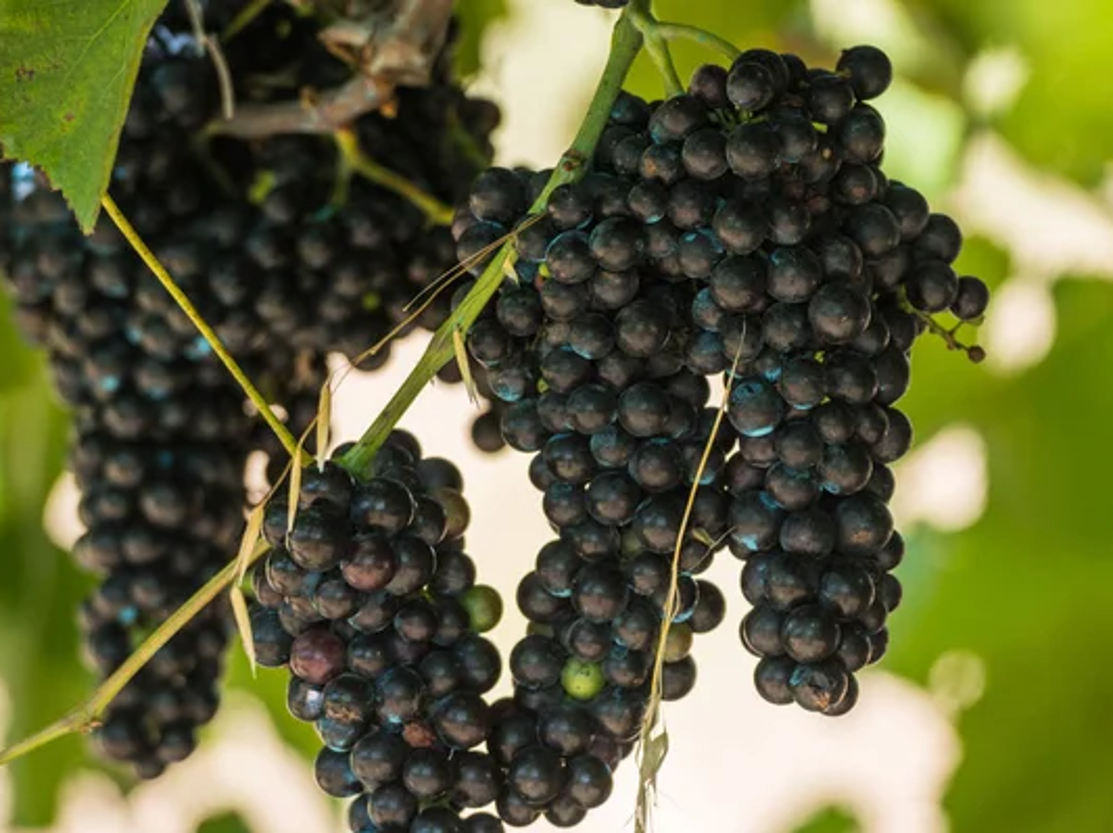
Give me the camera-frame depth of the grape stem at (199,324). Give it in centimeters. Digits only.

61.1

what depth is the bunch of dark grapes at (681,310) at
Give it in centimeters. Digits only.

58.6

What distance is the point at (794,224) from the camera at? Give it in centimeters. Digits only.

56.8

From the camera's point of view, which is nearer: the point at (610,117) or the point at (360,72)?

point at (610,117)

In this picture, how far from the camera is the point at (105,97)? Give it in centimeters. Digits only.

59.7

